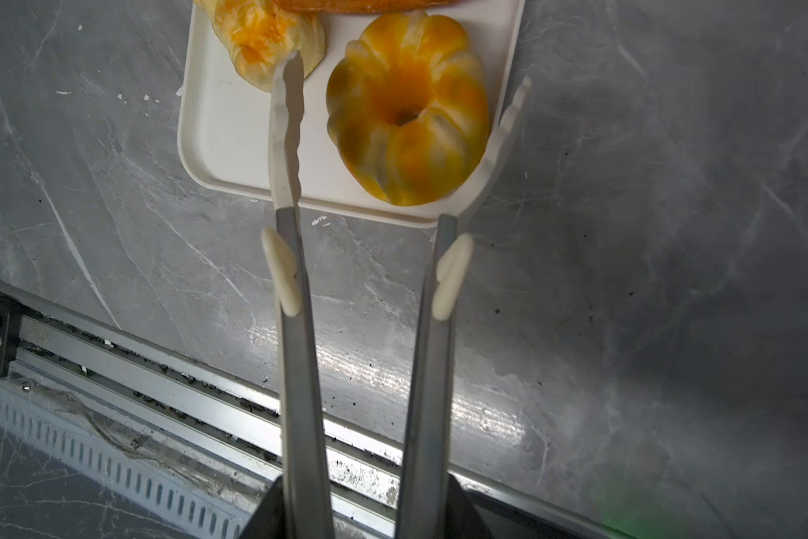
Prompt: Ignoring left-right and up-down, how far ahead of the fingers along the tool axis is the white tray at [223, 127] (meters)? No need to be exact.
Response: 0.22 m

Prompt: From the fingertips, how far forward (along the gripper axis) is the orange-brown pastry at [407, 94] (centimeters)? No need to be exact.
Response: 15 cm

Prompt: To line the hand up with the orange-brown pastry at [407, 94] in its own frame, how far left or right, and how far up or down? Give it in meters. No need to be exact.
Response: Right: 0.03 m, up: 0.09 m

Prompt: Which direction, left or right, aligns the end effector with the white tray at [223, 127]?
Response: Left

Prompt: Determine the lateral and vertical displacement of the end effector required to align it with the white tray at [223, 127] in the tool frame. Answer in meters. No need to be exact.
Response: Left: 0.10 m, up: 0.08 m

